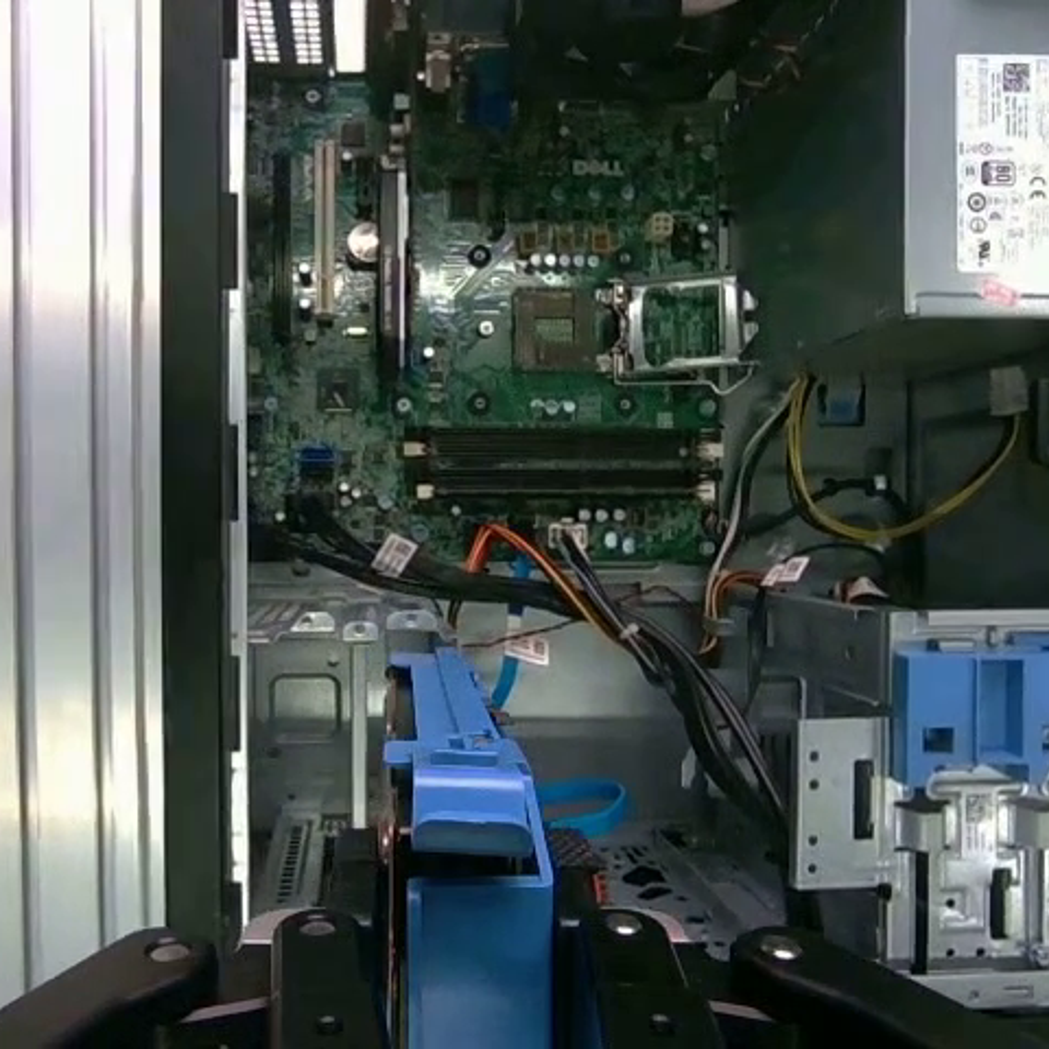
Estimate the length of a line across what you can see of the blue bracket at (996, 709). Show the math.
True size ≈ 4.3 cm
Edge pixels: (995, 648), (999, 771)
Apparent size = √((999 - 995)² + (771 - 648)²) = 123 px
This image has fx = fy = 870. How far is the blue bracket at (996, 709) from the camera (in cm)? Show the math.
Depth = focal length × true size / apparent size = 870 × 4.3 / 123 = 30.4 cm
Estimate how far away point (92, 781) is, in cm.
45.6
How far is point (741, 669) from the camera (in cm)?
40.7
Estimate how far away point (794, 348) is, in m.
0.389
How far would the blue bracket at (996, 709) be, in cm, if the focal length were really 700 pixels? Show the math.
Depth = focal length × true size / apparent size = 700 × 4.3 / 123 = 24.5 cm
